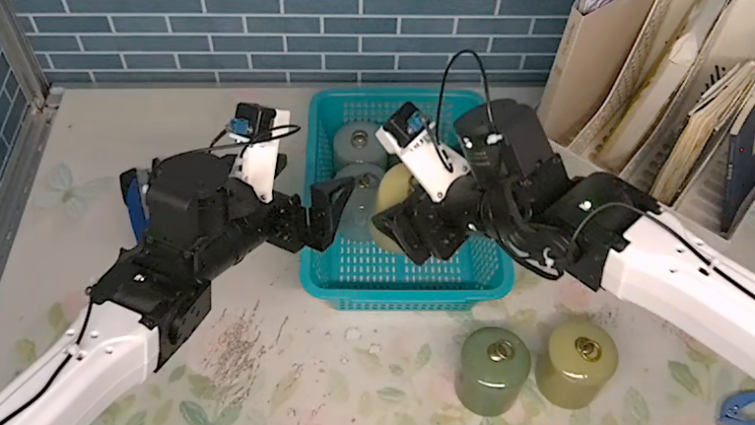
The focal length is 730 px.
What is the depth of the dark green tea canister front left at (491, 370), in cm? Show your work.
Physical size ≈ 8.3 cm
Opposite edges: (459, 354), (523, 386)
Apparent size = √((523 − 459)² + (386 − 354)²) = 72 px
Depth = focal length × physical size / apparent size = 730 × 8.3 / 72 = 84.2 cm
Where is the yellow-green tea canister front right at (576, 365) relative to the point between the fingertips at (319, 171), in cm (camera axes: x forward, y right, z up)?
4.2, 29.4, -22.6
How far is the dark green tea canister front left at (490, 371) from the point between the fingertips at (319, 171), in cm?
30.7
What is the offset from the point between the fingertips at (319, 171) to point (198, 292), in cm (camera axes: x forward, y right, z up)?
-17.9, -9.4, -9.8
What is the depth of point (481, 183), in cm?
62.1
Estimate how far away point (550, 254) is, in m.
0.563
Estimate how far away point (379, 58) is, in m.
1.234
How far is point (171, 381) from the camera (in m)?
0.911
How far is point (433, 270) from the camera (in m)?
1.014
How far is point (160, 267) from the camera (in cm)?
63.3
